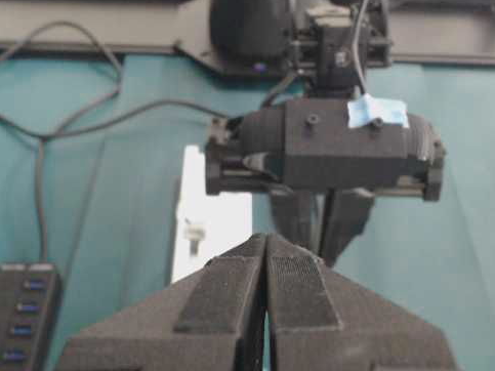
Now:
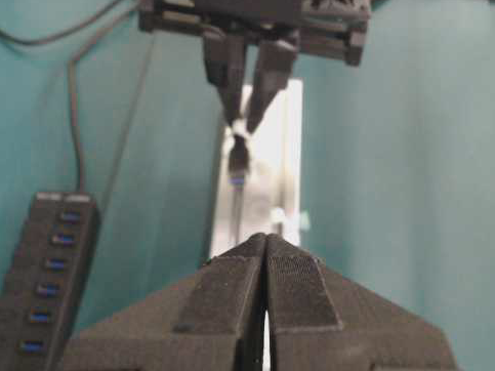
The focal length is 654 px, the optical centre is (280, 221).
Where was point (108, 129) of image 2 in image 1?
[69, 202]
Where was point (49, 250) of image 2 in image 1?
[14, 317]
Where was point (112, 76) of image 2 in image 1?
[72, 153]
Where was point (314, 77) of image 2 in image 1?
hidden
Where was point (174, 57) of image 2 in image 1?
[131, 133]
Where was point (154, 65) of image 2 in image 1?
[112, 140]
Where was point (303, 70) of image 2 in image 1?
hidden
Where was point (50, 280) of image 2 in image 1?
[16, 346]
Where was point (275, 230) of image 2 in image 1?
hidden
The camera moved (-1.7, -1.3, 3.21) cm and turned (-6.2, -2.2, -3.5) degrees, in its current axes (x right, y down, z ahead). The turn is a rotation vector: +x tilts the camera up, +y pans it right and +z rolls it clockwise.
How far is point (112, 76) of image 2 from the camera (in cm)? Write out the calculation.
Same point in image 1: (72, 153)
Lens distortion: small
Without the rotation = (72, 153) rotated by (6.2, 2.2, 3.5) degrees = (103, 70)
Parallax in x = 103 - 112 = -9 px, too small to triangulate
Depth ≈ 59.4 cm
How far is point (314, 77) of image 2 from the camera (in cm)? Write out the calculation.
Same point in image 1: hidden, so can't triangulate
Depth ≈ 60.5 cm
